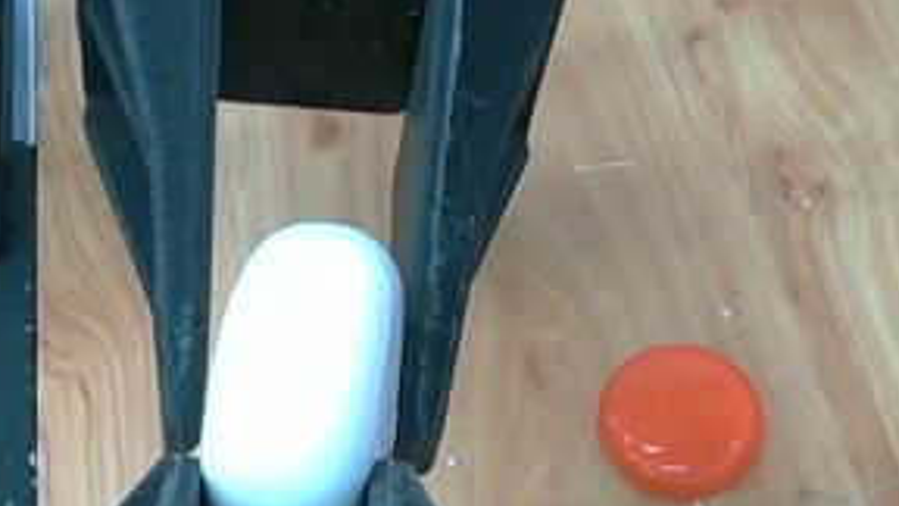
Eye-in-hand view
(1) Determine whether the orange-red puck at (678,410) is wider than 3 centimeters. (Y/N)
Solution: Y
